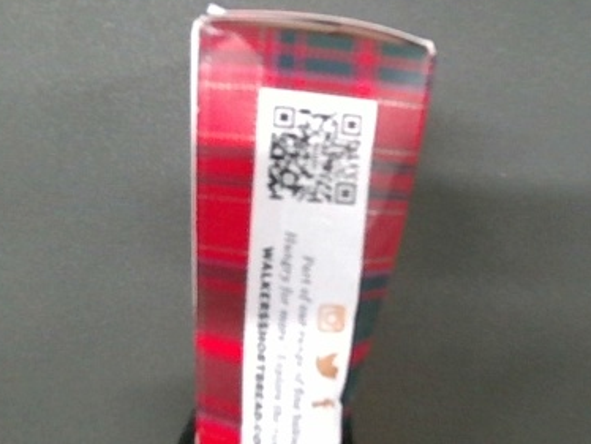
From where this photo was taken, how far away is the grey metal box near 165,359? not in the image
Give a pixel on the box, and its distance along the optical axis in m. 299,308, 0.105 m
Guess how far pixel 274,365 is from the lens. around 0.107 m
